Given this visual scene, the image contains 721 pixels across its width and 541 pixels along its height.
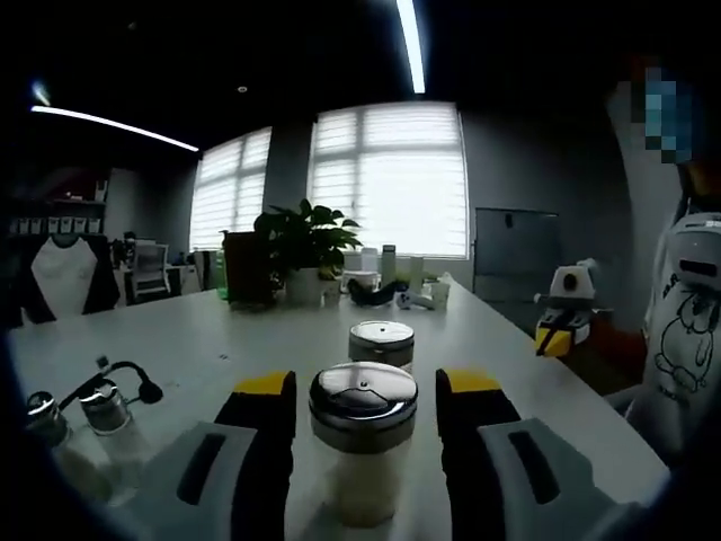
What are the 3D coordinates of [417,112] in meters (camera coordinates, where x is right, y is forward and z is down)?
(0.564, 2.252, -1.768)

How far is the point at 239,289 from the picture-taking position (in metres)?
0.784

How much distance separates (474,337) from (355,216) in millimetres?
2155

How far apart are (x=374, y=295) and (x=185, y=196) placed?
13.832 ft

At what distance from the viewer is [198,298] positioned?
763mm

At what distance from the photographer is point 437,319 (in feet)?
2.148

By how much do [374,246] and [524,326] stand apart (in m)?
1.730

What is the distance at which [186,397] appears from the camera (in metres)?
0.204

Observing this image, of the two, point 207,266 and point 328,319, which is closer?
point 328,319

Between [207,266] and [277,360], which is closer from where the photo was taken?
[277,360]

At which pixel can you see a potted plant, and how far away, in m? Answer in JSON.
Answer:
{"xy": [304, 242], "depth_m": 0.788}

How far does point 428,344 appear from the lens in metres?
0.467

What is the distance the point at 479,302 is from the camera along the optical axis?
0.877m

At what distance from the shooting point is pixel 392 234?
2419 millimetres

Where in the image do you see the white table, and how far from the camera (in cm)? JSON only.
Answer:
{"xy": [225, 338], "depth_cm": 42.6}

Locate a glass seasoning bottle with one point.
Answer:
(363,451)

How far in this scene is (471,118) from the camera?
2071 millimetres

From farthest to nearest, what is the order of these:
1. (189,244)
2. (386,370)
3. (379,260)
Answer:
(189,244) → (379,260) → (386,370)

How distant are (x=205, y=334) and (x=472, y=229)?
2314 millimetres

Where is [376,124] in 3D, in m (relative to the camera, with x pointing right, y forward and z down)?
(0.101, 2.375, -1.636)
